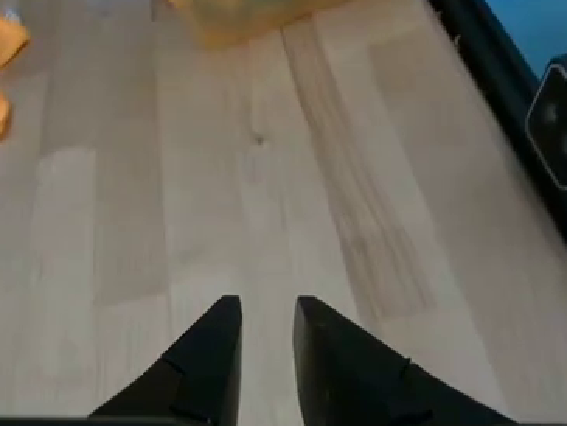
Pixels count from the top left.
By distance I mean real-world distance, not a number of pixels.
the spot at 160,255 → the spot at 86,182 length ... 8.8 cm
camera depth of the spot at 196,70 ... 36.1 cm
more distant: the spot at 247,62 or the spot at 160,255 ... the spot at 247,62
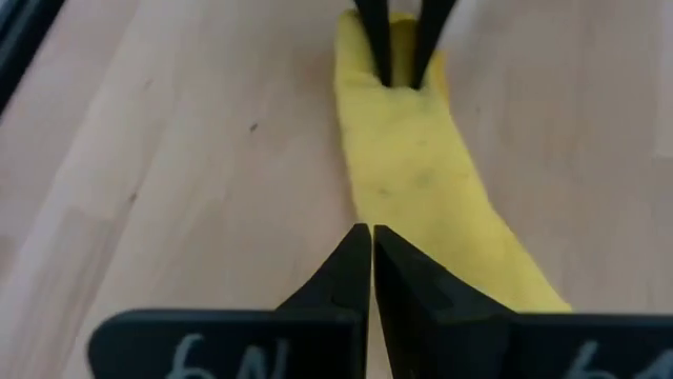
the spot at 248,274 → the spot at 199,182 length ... 5.8 cm
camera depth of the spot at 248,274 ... 17.9 cm
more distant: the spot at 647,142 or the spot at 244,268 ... the spot at 647,142
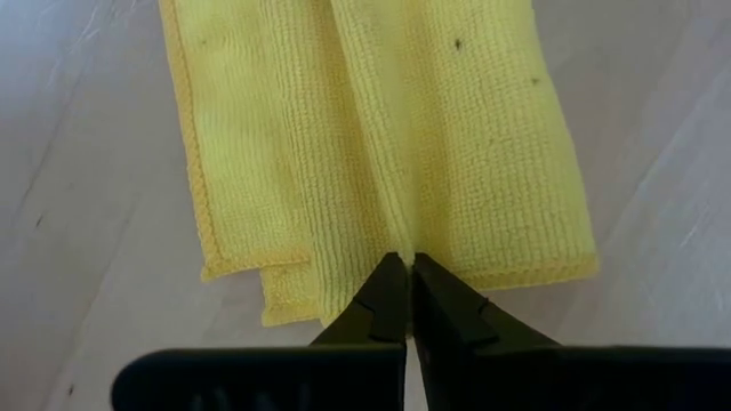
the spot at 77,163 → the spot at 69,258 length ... 3.6 cm
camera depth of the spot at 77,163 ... 14.0 cm
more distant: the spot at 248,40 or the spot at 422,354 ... the spot at 248,40
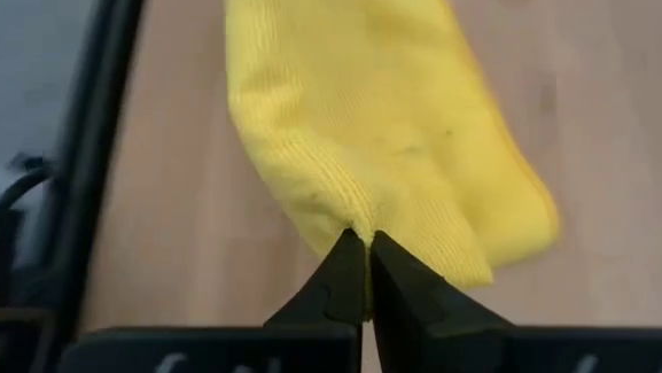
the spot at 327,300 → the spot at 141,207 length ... 15.2 cm
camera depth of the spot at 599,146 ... 19.8 cm
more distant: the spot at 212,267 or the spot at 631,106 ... the spot at 631,106
